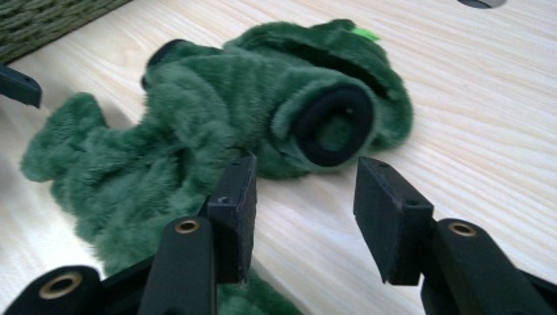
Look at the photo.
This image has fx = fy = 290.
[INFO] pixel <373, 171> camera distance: 9 centimeters
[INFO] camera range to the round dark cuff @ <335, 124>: 16 centimeters
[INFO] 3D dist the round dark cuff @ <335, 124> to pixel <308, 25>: 15 centimeters
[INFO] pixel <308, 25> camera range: 27 centimeters
